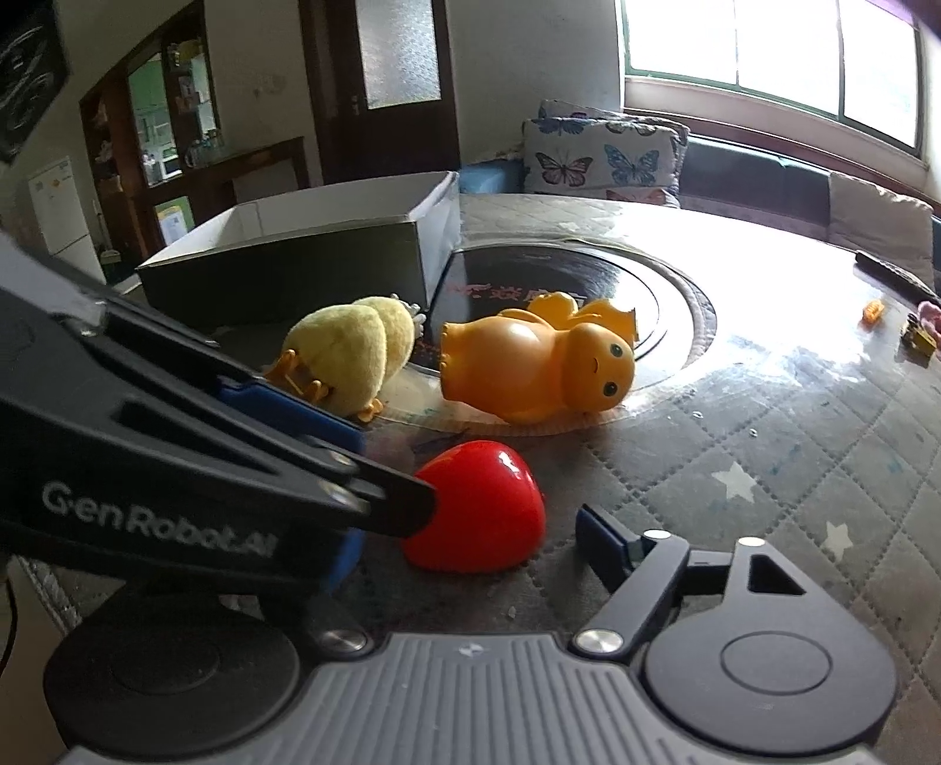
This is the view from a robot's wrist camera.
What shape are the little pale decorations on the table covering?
Five-pointed stars

The orange plastic duck at (x=530, y=371) and the open box at (x=294, y=265): which one is nearer to the camera?
orange plastic duck

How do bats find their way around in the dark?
Many bats use echolocation, making high-pitched calls and listening for the echoes.

Determine the distance from the yellow plush chick at (x=353, y=348) to the glossy red heart-shaped toy at (x=477, y=512). Answer in inches.
3.6

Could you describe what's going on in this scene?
A robotic gripper is reaching over a table where a few toys and an open box are laid out. Behind the table there is a sofa with cushions beneath a bright window. A dark wooden door with a glass panel stands at the back of the room.

The orange plastic duck at (x=530, y=371) width, in inches?
2.3

Longest side of the orange plastic duck at (x=530, y=371) — how long, in inches?
3.6

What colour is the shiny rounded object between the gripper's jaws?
Bright red

